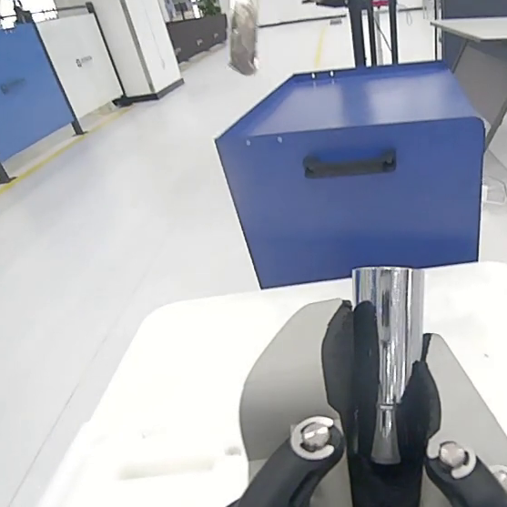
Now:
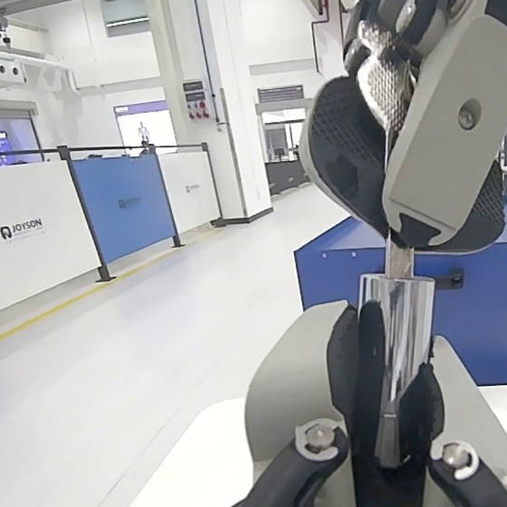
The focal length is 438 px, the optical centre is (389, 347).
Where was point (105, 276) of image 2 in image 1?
[3, 177]
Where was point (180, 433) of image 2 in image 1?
[126, 340]
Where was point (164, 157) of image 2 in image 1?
[44, 26]
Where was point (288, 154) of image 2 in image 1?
[193, 9]
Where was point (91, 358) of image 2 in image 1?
[10, 272]
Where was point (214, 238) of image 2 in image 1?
[120, 121]
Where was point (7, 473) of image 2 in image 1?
out of view
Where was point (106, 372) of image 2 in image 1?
[30, 286]
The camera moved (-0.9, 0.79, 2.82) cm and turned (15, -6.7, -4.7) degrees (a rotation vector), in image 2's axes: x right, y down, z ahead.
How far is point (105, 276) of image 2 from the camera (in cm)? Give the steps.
Match in image 1: (3, 177)
Lens distortion: too large to triangulate
Depth ~ 400.3 cm
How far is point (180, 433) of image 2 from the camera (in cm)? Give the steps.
Match in image 1: (126, 340)
Lens distortion: small
Without the rotation = (126, 340) rotated by (-15, 6.7, 4.7) degrees = (183, 435)
Parallax in x = 183 - 180 = 3 px, too small to triangulate
Depth ~ 170.2 cm
